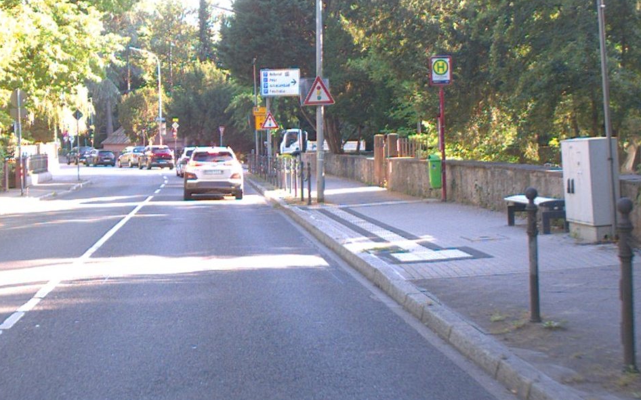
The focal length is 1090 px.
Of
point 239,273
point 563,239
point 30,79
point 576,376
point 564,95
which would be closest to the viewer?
point 576,376

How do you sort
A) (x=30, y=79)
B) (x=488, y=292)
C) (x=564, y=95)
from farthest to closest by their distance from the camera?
(x=30, y=79) > (x=564, y=95) > (x=488, y=292)

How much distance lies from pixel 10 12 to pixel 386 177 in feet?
59.9

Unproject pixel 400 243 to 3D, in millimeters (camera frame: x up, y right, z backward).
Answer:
(-606, 1147, -16123)

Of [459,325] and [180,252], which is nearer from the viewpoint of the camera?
[459,325]

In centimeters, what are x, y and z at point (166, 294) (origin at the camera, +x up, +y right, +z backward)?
(-99, -170, -1203)

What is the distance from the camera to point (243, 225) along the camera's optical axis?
22610 millimetres

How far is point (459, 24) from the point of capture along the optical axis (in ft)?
92.3

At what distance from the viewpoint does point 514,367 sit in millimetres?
7583

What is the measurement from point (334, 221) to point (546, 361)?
536 inches

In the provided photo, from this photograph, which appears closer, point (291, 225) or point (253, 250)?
point (253, 250)

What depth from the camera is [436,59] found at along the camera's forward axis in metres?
24.6

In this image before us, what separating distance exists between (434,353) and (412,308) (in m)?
2.39

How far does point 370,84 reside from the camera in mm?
51439

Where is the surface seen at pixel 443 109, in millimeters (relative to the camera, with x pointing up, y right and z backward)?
(2232, 3178, -28660)

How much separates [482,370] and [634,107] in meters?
15.7

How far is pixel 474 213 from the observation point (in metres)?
21.2

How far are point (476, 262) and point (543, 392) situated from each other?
6.31 metres

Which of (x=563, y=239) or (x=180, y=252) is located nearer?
(x=563, y=239)

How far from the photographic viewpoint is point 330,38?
52.1 metres

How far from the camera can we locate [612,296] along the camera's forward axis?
10.5 meters

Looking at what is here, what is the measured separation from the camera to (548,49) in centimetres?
2324

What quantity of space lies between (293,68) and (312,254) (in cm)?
4276
